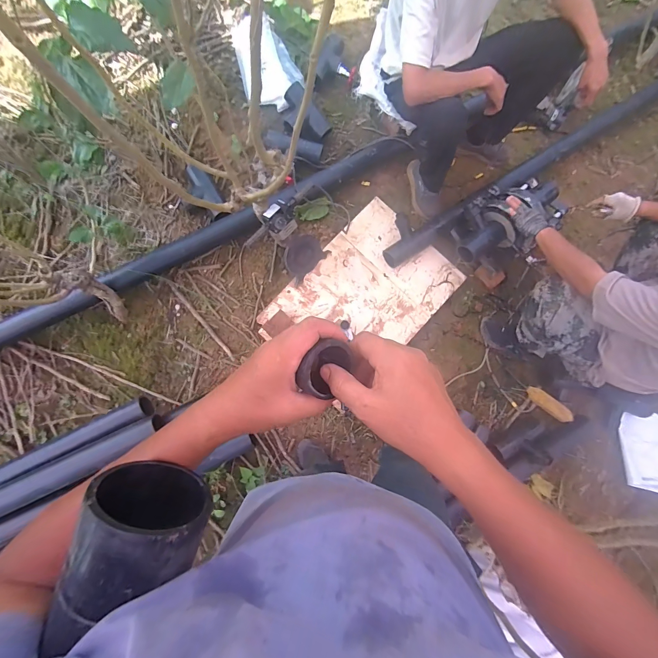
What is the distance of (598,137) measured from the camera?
4.992 feet

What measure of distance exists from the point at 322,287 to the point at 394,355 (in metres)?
1.11

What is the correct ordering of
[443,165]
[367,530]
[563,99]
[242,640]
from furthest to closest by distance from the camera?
[563,99]
[443,165]
[367,530]
[242,640]

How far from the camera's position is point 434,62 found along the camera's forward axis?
1.06 m

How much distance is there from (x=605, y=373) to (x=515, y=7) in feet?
6.09

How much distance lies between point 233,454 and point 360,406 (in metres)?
1.06

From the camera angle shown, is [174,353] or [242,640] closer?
[242,640]

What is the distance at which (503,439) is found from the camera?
1.31 m

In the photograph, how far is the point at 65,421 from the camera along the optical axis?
1.24 m

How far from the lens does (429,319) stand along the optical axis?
54.58 inches

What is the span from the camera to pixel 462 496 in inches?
10.02

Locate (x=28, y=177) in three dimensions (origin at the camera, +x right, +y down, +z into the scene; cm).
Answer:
(-124.8, -63.1, 132.6)

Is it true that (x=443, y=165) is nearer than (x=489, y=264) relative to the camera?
Yes

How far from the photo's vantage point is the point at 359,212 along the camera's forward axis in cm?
141.3

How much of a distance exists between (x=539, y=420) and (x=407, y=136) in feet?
4.43

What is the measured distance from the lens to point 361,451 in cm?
133.8

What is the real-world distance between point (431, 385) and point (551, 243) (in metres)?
1.00

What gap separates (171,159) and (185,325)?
2.476 feet

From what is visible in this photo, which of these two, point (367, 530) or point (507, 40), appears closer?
point (367, 530)

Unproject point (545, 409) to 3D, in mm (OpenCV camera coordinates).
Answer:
(924, 343, 1361)

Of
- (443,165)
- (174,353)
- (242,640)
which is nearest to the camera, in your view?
(242,640)

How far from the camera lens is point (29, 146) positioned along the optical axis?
1351 mm

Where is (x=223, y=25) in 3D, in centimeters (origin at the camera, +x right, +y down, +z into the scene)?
(-50.1, -144.4, 151.9)
